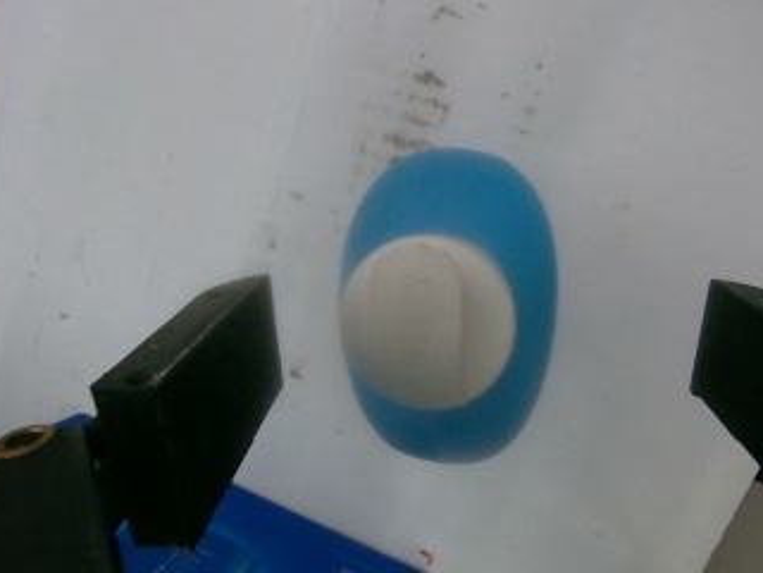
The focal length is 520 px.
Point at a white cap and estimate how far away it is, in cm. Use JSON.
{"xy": [427, 304], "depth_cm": 8.4}
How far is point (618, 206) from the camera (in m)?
0.265
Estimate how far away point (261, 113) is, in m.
0.284
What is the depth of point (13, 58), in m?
0.300
